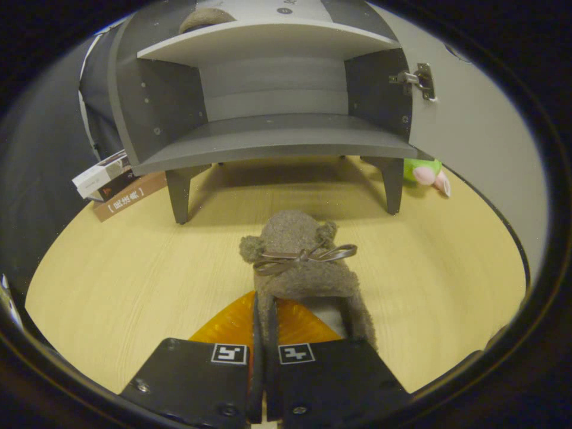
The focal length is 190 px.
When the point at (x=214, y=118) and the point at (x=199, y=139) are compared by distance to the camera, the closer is the point at (x=199, y=139).
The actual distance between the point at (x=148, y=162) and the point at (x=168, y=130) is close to eleven centimetres.
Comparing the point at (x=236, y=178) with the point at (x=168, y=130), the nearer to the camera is the point at (x=168, y=130).
